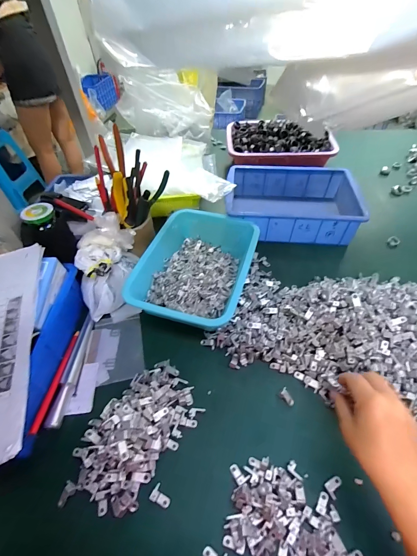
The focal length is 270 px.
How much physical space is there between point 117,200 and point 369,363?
0.491 meters

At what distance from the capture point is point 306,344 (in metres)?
0.437

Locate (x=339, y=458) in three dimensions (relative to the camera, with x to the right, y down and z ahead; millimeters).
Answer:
(173, 238, 356)

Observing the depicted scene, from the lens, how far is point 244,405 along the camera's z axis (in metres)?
0.397

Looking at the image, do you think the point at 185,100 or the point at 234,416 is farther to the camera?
the point at 185,100

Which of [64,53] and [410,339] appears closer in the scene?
[410,339]

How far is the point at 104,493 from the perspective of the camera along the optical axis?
0.330 meters

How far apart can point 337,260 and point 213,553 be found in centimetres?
53.8

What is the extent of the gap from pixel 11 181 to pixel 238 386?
90.37 inches

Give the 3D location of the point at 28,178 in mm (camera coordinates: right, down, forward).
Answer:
(-1385, -771, 2079)

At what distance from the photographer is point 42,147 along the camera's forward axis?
1.558 meters

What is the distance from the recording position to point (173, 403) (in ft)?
1.286

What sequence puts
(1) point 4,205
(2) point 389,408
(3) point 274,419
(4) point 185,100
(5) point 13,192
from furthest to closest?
(5) point 13,192 → (4) point 185,100 → (1) point 4,205 → (3) point 274,419 → (2) point 389,408

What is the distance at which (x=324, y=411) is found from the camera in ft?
1.276

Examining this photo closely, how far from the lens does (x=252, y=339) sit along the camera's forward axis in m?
0.443

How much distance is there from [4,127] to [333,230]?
229.2 centimetres

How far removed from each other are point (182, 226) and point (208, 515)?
490 millimetres

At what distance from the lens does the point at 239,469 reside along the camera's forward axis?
0.346 meters

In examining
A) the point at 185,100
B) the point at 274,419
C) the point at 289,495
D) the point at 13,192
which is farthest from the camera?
the point at 13,192

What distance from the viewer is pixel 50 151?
1.609m

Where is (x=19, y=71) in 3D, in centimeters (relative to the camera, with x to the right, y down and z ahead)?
(-85.7, -93.6, 122.3)

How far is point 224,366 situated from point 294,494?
7.36 inches

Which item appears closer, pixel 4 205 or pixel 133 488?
pixel 133 488
